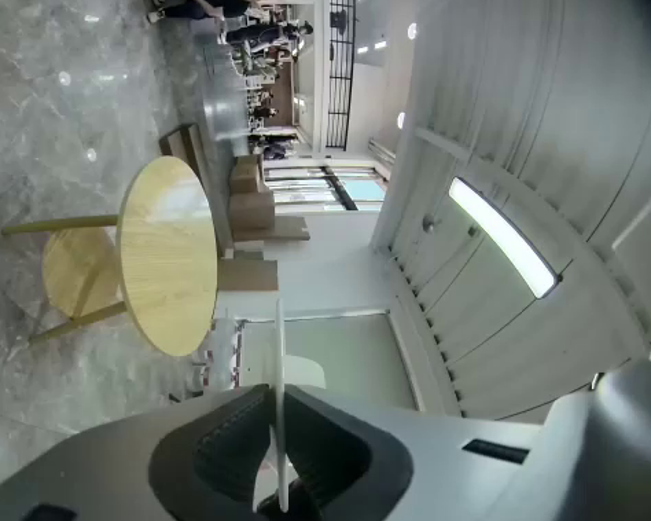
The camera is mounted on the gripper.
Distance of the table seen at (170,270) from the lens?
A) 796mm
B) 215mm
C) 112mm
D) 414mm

D

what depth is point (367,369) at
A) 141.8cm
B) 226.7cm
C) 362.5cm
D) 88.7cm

B

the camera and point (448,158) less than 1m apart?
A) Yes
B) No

B

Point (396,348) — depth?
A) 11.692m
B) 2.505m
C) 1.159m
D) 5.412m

B

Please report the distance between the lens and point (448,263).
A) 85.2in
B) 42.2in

A

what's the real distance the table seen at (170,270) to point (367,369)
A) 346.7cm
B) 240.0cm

B

